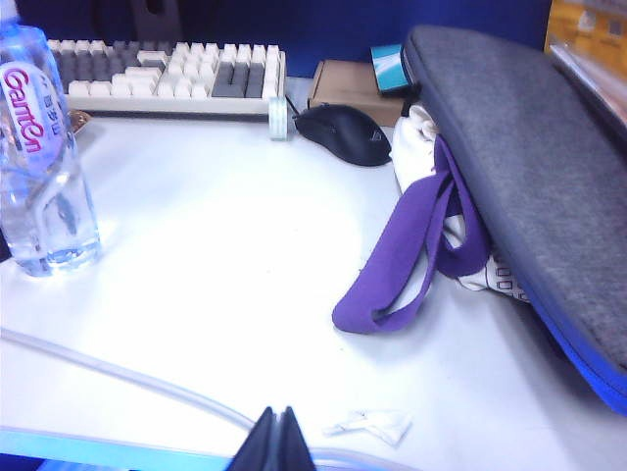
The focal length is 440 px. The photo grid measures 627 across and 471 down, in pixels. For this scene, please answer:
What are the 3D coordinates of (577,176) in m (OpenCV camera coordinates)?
(0.176, -0.039, 0.305)

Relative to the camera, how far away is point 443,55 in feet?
1.391

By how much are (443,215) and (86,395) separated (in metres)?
0.245

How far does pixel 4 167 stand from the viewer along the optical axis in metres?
0.260

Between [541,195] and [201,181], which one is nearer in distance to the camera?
[541,195]

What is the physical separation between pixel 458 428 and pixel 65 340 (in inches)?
9.10

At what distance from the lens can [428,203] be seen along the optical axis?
13.07 inches

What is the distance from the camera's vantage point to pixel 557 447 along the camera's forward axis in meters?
0.227

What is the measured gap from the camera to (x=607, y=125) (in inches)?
13.76

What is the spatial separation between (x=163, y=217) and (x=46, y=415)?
18.2cm

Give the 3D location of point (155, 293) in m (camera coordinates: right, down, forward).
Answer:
(-0.112, 0.041, 0.304)

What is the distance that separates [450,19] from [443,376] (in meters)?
0.545

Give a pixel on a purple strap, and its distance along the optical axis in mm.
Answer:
(411, 255), 325 mm

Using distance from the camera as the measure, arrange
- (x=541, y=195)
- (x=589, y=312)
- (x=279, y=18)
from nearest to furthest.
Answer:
(x=589, y=312) < (x=541, y=195) < (x=279, y=18)

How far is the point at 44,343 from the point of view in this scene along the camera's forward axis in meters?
0.266

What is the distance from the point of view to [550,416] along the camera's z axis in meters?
0.241

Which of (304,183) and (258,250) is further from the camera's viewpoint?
(304,183)

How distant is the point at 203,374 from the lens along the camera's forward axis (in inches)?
10.04
